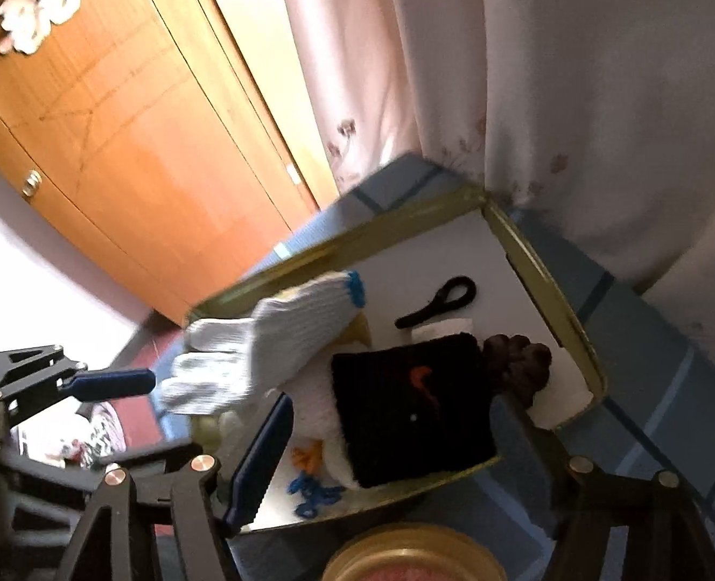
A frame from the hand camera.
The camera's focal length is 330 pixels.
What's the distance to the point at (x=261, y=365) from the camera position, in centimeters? Approx. 20.7 centimeters
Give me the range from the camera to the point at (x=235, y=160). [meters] Approx. 1.022 meters
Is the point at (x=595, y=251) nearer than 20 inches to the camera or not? Yes
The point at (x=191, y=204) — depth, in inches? Approx. 40.4 inches
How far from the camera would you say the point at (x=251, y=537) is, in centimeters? Approx. 20.4 centimeters
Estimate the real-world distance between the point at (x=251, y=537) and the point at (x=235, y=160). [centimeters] Approx. 109.1 centimeters
